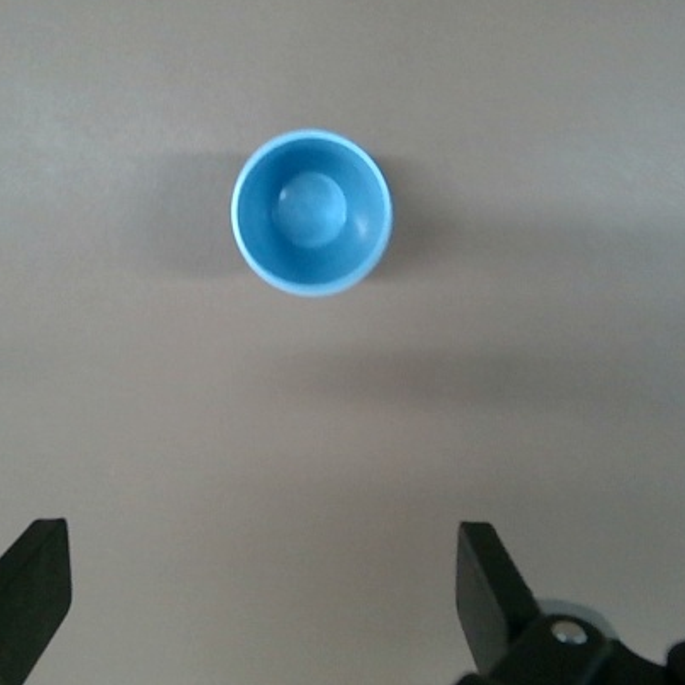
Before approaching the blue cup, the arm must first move 1.4 cm to the right and 10.4 cm up.
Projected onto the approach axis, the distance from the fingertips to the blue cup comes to 26.0 cm.
